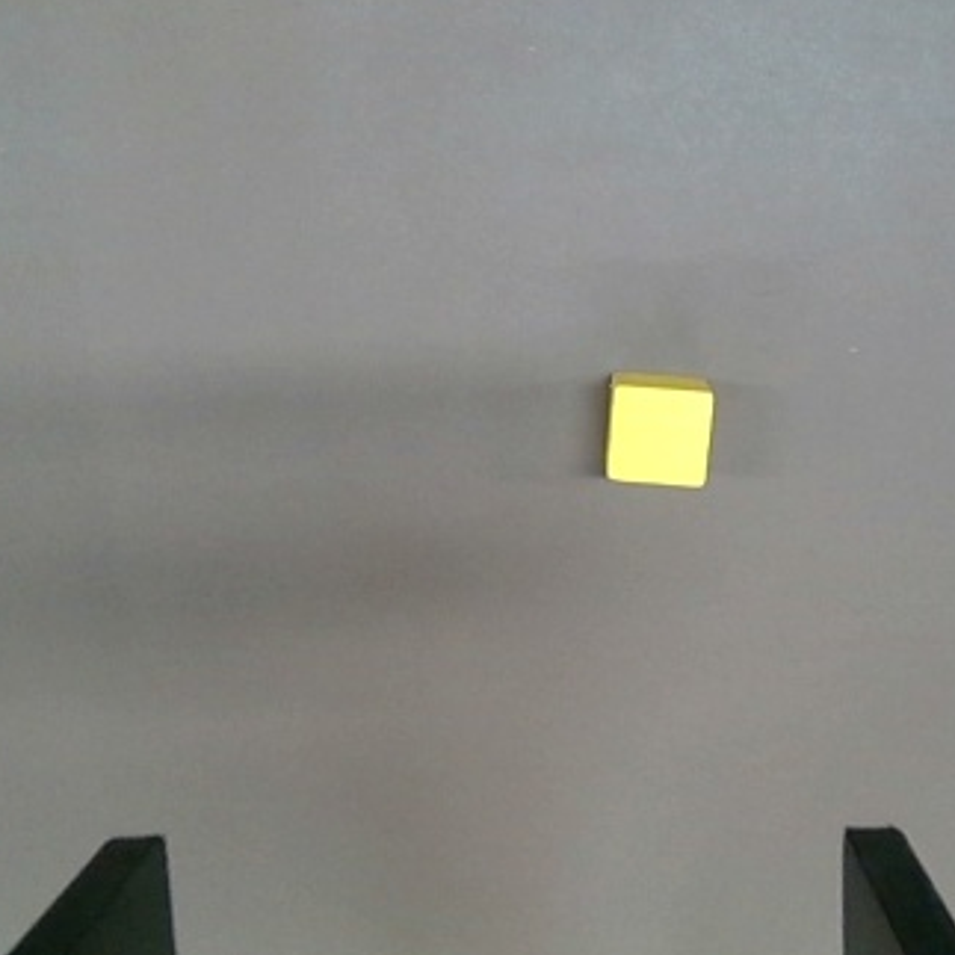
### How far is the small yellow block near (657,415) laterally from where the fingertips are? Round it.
right 0.05 metres

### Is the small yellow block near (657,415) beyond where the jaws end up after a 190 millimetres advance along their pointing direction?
yes

